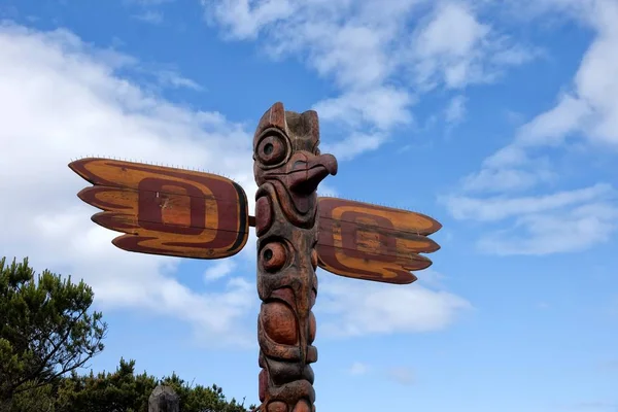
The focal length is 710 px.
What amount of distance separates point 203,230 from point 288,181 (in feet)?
3.52

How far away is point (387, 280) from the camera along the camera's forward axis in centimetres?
850

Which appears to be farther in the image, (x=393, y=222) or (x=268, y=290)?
(x=393, y=222)

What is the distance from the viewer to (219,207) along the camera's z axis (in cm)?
743

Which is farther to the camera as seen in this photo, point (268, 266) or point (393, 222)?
point (393, 222)

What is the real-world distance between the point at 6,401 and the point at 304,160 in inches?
396

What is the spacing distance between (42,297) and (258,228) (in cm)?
857

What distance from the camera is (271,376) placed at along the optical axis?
629 centimetres

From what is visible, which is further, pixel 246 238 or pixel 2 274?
pixel 2 274

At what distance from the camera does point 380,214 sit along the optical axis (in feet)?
28.6

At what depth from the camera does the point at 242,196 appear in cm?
757

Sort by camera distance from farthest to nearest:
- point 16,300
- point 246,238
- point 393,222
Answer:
point 16,300, point 393,222, point 246,238

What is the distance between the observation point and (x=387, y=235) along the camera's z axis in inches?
341

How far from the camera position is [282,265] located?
6691mm

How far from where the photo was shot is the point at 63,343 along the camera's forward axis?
46.9 feet

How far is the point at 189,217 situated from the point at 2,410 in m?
8.62

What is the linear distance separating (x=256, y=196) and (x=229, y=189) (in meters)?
0.54

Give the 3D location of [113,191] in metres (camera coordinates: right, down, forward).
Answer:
(-1.90, -0.15, 6.96)

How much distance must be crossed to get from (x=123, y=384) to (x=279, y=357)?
1037cm

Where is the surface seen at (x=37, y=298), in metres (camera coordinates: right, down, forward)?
(-5.28, 1.79, 13.88)

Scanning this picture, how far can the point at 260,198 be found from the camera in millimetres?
7062

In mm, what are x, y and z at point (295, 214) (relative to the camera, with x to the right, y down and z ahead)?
(-134, 84, 6859)

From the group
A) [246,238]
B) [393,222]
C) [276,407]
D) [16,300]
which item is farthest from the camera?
[16,300]
